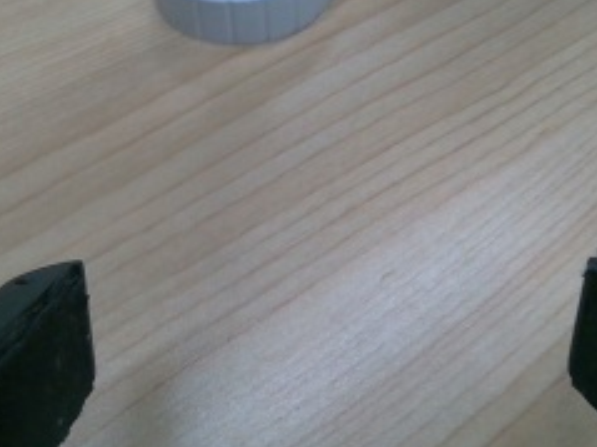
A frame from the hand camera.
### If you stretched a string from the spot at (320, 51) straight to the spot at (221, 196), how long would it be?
59 millimeters

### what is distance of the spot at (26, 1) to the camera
179 millimeters

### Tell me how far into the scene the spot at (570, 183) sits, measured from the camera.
142 millimeters

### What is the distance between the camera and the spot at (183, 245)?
132 millimeters

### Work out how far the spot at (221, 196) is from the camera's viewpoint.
139 millimeters

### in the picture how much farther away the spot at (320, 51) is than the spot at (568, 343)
47 millimeters

